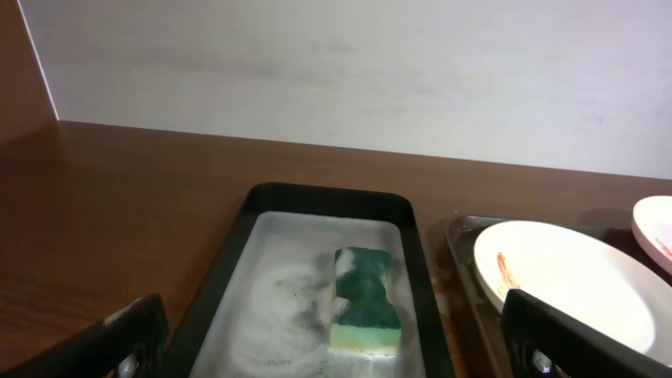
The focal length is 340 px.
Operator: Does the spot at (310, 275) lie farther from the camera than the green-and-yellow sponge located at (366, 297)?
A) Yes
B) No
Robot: A
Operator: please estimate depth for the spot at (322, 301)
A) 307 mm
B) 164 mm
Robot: A
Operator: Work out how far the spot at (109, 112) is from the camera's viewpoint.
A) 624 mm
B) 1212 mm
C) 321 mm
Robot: A
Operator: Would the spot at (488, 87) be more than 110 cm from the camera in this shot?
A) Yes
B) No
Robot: B
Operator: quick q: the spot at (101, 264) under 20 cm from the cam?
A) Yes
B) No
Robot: B
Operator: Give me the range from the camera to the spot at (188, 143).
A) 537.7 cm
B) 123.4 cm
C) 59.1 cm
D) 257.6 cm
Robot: C
